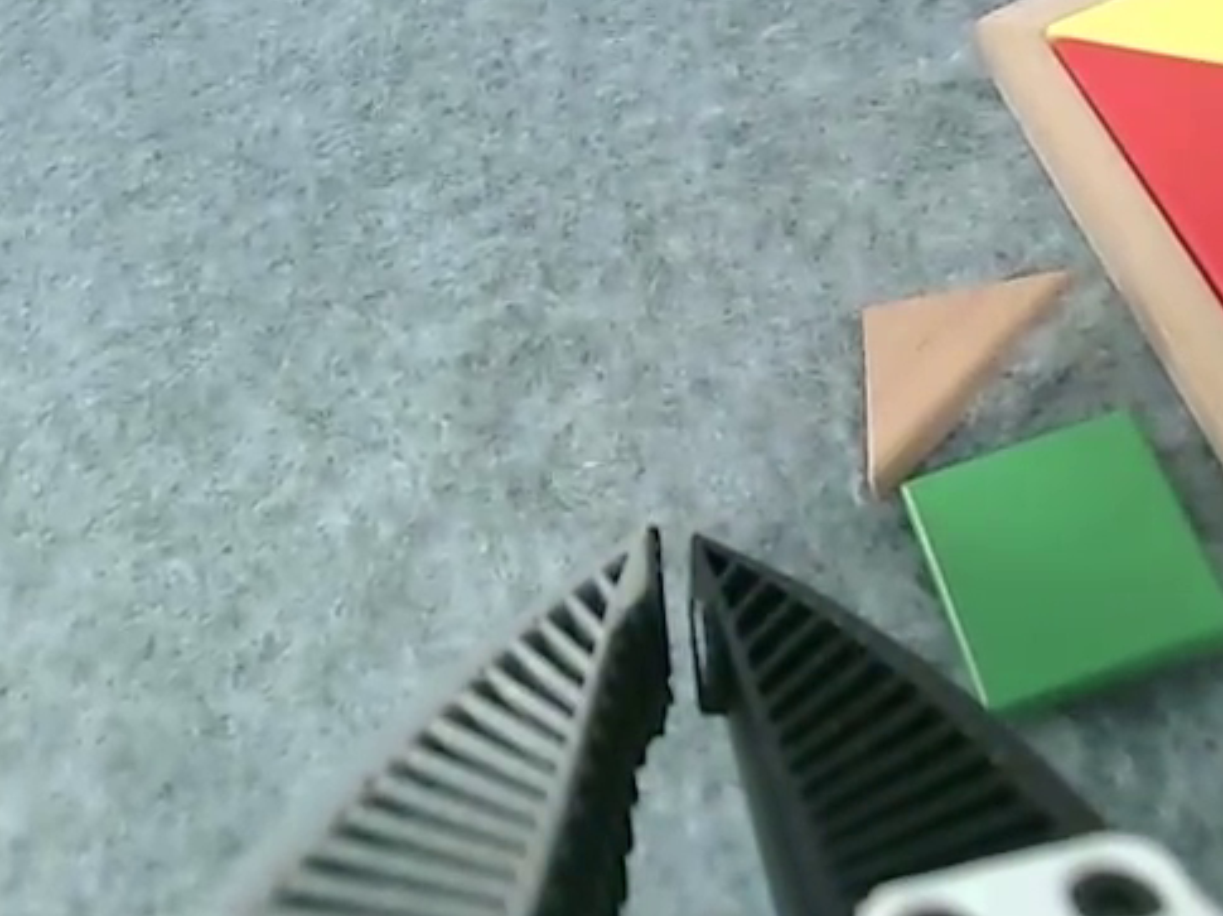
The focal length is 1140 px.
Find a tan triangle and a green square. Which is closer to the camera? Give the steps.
Tan triangle: pixel (934, 354), depth ≈ 18.2 cm
Green square: pixel (1072, 556), depth ≈ 15.8 cm
Compare the depths: 15.8 < 18.2
Closer: green square
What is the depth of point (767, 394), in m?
0.188
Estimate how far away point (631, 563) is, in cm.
12.3
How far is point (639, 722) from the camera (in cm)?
11.3
